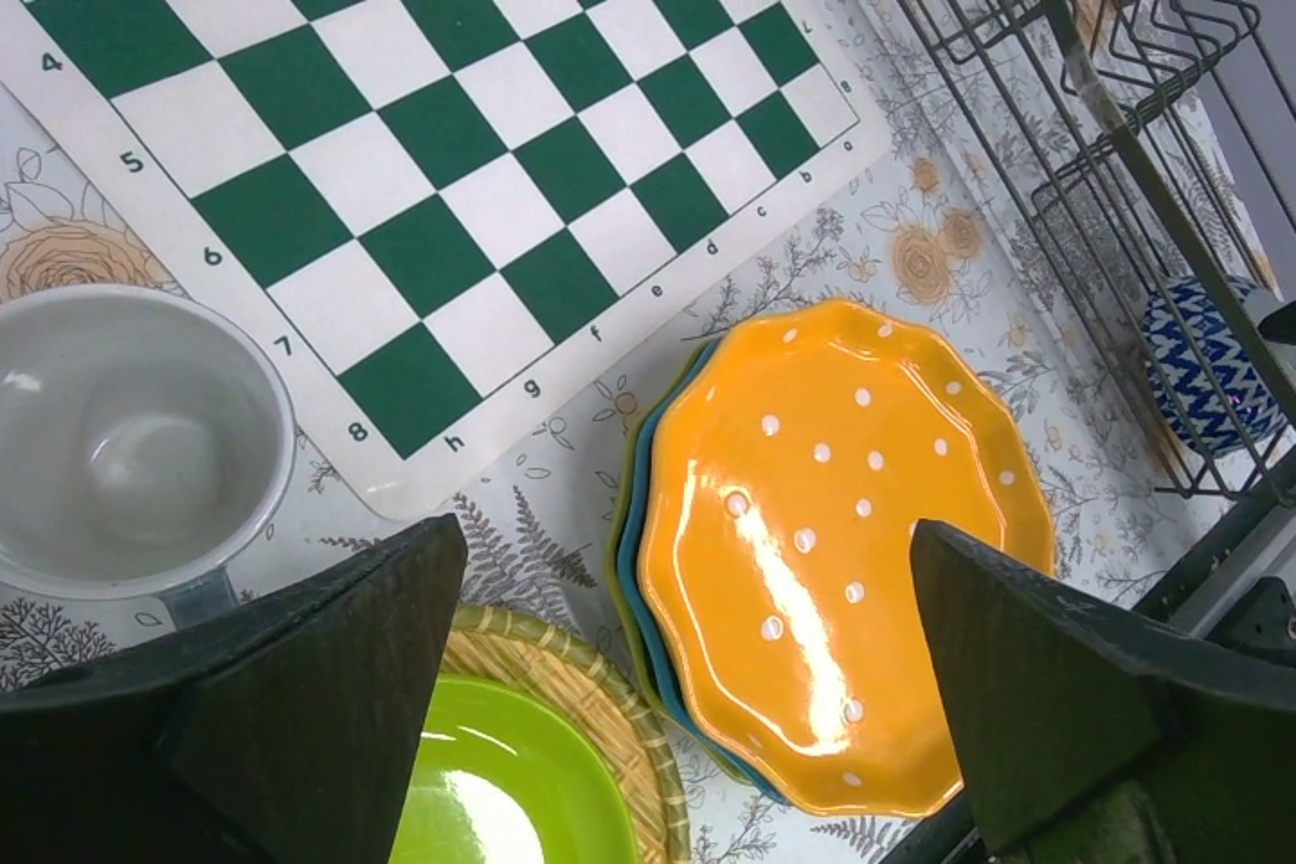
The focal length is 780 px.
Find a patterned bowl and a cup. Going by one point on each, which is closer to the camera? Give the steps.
Patterned bowl: at (1210, 432), depth: about 45.2 cm
Cup: at (112, 427), depth: about 23.5 cm
Compare the depths: 23.5 < 45.2
Closer: cup
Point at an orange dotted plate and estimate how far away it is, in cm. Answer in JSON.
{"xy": [837, 436], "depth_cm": 31.4}
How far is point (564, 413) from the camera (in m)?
0.307
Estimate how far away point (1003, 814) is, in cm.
10.5
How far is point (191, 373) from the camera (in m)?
0.208
